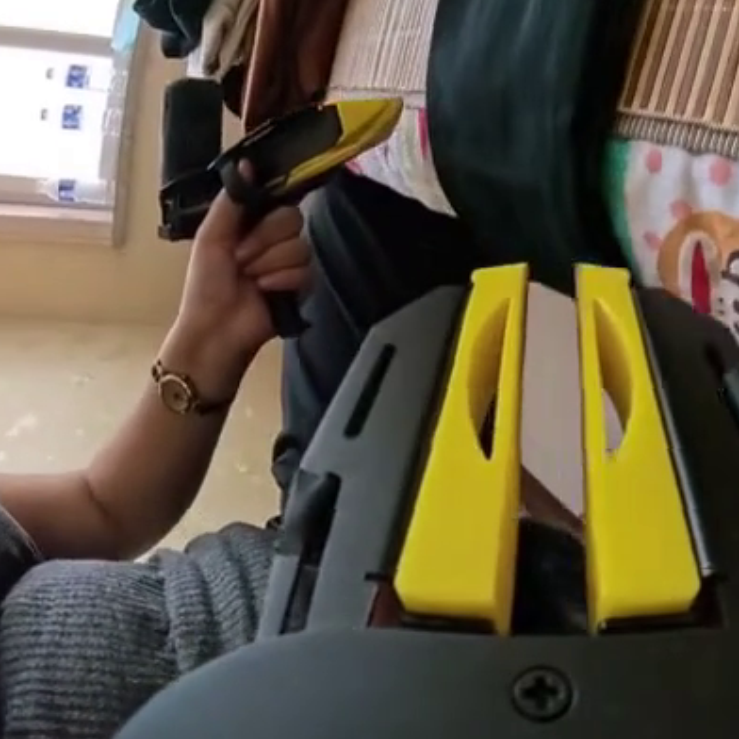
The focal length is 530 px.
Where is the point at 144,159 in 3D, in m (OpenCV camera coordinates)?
(-0.823, -0.679, 1.740)

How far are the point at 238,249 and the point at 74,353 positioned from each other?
1.703 metres

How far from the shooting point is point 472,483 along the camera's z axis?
0.245 feet

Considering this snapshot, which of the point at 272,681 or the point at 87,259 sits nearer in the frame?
the point at 272,681

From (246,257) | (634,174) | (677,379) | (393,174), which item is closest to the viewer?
(677,379)

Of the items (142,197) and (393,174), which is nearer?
(393,174)

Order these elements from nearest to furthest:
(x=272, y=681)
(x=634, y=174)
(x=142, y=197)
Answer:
(x=272, y=681) → (x=634, y=174) → (x=142, y=197)

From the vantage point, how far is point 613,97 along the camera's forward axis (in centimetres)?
20.6

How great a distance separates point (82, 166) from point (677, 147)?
80.26 inches

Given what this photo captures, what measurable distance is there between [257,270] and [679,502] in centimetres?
31.3

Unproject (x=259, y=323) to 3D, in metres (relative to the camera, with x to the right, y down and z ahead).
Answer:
(-0.073, -0.029, 0.356)

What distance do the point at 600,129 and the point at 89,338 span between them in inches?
78.05

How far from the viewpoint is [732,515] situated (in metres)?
0.060

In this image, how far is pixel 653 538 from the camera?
0.201 feet

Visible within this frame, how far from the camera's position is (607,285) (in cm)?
10.0

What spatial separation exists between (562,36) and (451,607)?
24.9 centimetres

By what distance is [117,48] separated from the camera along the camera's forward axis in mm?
1590

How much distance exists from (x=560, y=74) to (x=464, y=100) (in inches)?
3.54

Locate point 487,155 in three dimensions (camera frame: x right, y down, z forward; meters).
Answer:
(0.064, -0.123, 0.286)

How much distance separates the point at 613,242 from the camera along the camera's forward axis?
0.242 m

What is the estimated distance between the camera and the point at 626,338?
8.7 centimetres

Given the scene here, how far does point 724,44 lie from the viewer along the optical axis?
0.492ft
